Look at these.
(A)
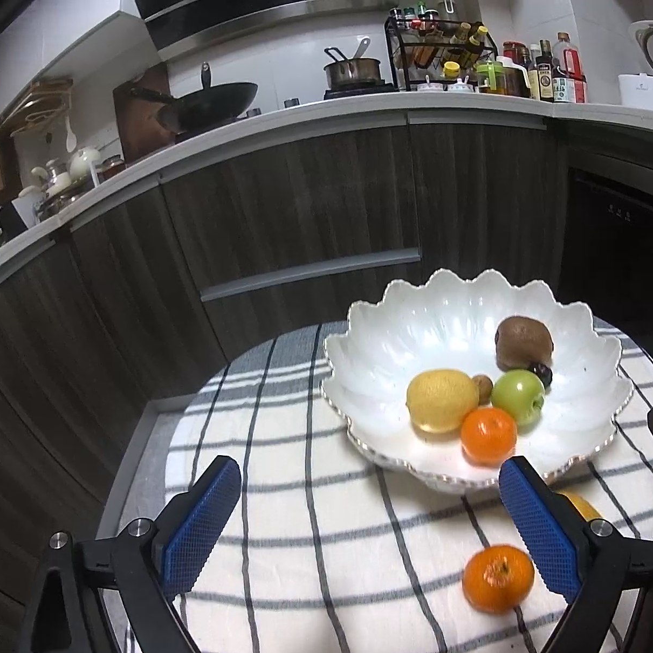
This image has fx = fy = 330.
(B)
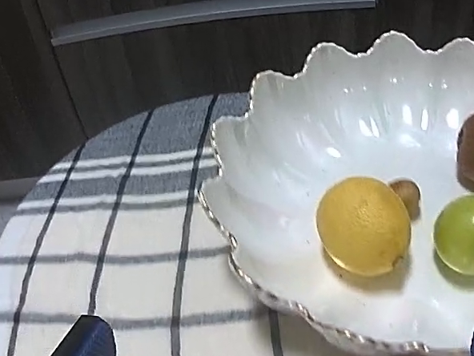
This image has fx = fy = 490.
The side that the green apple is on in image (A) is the right.
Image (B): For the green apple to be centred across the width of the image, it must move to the left.
